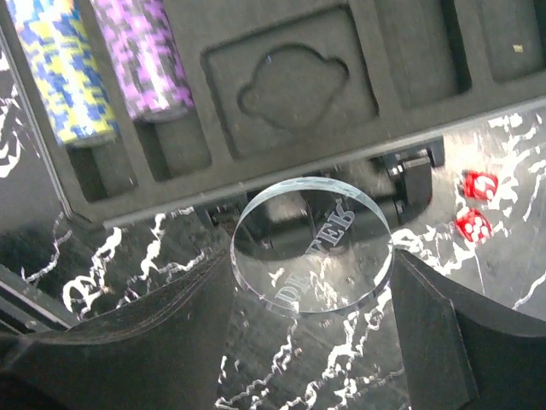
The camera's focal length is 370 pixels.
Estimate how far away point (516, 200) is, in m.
0.261
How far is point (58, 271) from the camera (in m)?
0.307
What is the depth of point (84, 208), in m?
0.240
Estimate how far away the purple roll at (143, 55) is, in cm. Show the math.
Physical size: about 3.6 cm
Edge pixels: (113, 66), (175, 45)
Size in pixels = sqrt((175 - 113)^2 + (66 - 45)^2) = 65 px
Distance from the camera = focal length * physical size / size in pixels = 370 * 3.6 / 65 = 20.5 cm
